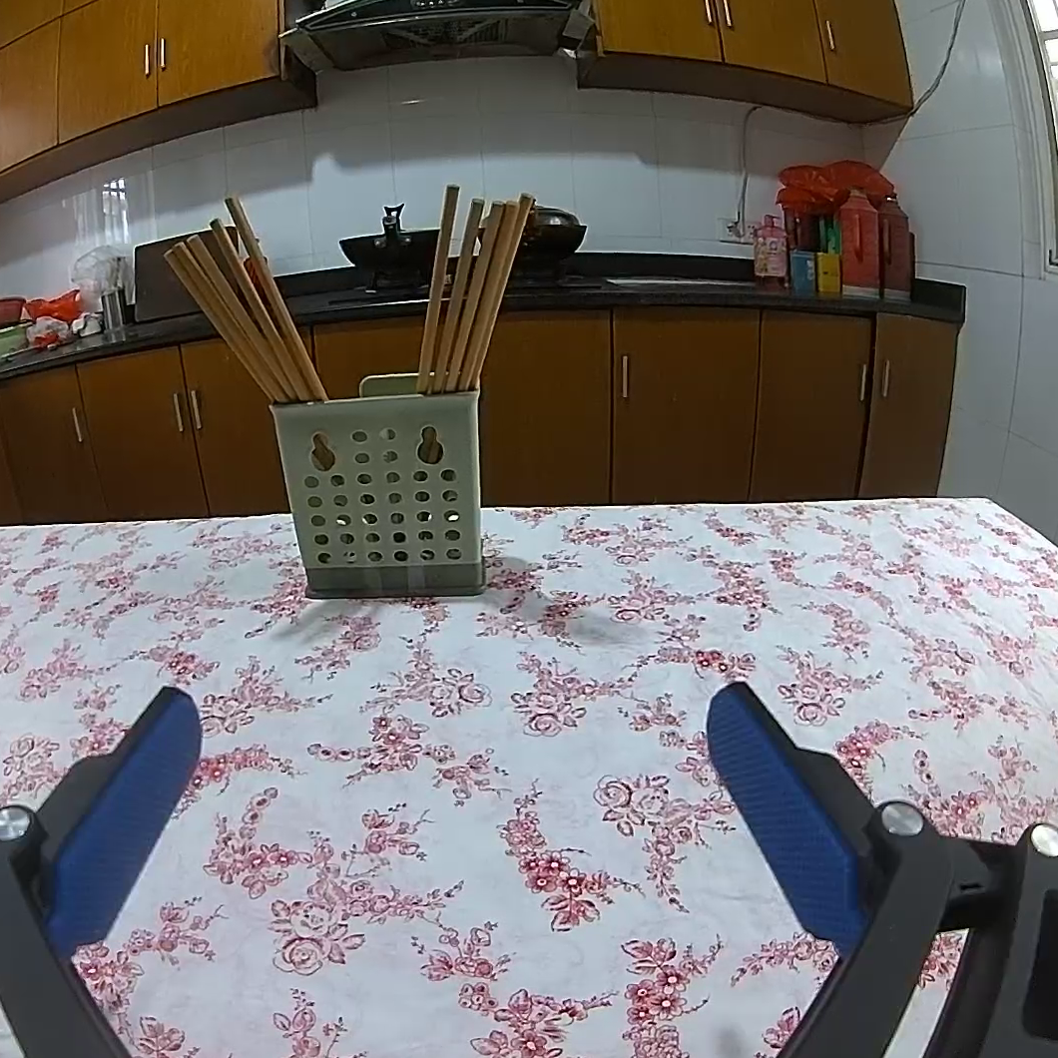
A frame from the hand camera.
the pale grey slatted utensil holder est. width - 12.7 centimetres
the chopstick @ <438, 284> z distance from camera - 32.2 centimetres
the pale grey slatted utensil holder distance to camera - 40.9 centimetres
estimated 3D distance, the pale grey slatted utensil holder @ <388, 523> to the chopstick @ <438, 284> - 16.2 centimetres
